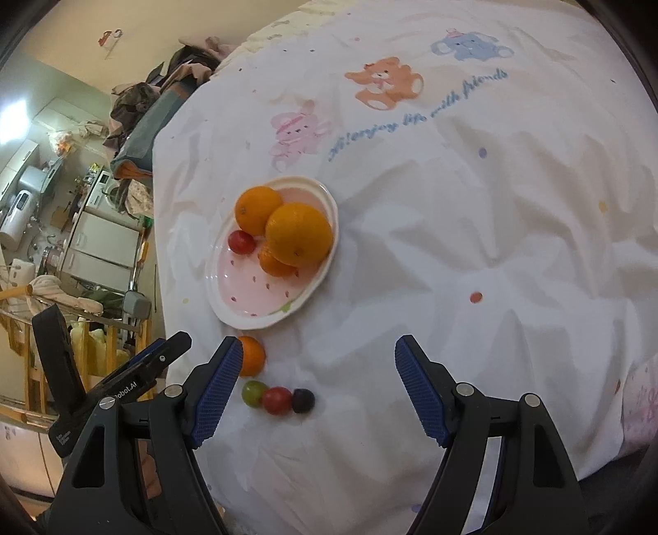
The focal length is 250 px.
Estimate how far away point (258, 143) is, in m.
0.388
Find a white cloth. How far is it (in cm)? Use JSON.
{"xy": [519, 194], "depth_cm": 15.2}
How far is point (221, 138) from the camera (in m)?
0.460
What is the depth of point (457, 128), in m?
0.203
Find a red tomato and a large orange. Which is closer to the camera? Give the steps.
Red tomato: at (277, 400), depth ~ 21.3 cm
Large orange: at (254, 207), depth ~ 28.2 cm
Compare the depths: 21.3 < 28.2
Closer to the camera: red tomato
